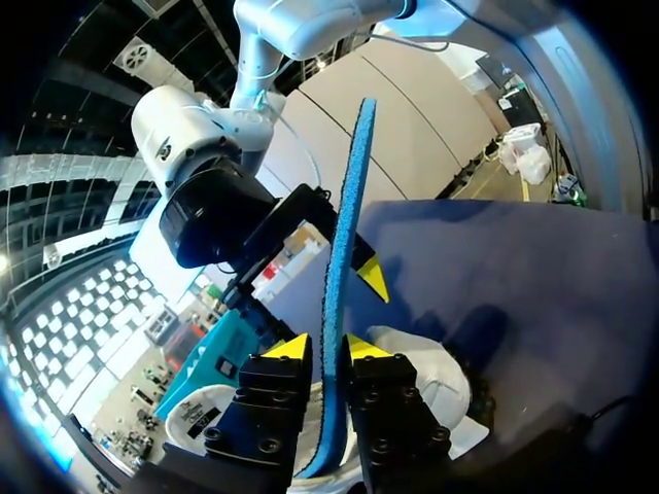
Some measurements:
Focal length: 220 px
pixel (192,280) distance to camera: 1.40 m.
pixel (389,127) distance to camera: 1.87 m.
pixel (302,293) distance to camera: 0.71 m.
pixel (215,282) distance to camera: 2.44 m.
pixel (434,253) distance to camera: 0.33 m.
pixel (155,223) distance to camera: 1.27 m.
